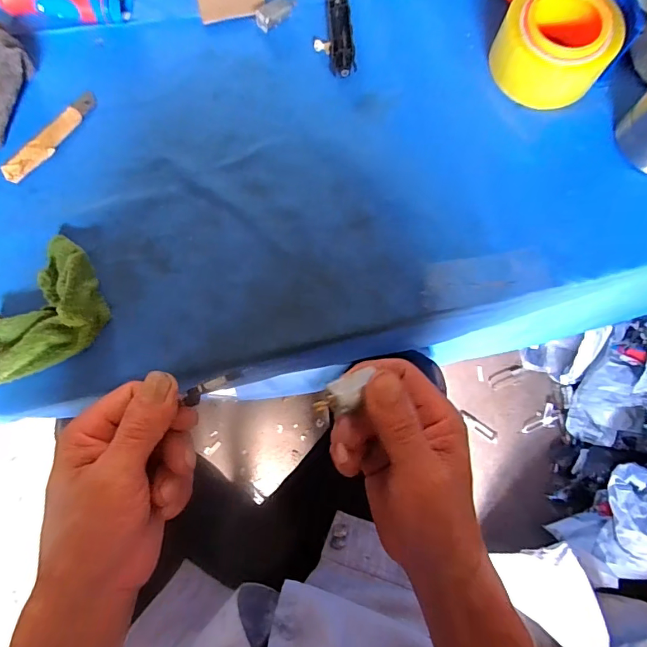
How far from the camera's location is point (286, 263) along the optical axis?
1.288 ft

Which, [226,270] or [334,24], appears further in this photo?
[334,24]

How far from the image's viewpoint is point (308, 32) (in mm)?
465

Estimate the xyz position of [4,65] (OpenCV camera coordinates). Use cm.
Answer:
(-28.7, -23.1, 39.9)

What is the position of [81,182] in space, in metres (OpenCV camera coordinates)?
(-0.224, -0.130, 0.408)

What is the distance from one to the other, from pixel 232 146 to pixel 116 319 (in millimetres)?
195

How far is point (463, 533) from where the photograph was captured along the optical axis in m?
0.24

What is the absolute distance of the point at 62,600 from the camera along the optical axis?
0.21m

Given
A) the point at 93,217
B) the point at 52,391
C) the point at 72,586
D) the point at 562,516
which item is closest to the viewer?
the point at 72,586

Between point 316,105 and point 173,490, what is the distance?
37.2 cm

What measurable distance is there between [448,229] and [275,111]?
7.97 inches

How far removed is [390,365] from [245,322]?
14.9cm

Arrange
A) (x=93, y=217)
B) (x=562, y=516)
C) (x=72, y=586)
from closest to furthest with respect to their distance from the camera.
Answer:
1. (x=72, y=586)
2. (x=93, y=217)
3. (x=562, y=516)

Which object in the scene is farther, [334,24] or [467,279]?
[334,24]

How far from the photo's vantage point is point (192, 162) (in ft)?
1.37

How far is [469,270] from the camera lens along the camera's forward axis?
40.1 centimetres

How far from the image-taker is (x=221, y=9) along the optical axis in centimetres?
46.7

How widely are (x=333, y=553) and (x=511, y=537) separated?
2.147ft

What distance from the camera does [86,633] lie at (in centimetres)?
22.5

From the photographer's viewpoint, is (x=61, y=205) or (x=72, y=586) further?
(x=61, y=205)

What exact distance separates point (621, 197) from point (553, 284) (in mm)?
112

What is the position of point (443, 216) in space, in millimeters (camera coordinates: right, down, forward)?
(107, -96, 410)

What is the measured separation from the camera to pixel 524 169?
0.43 m
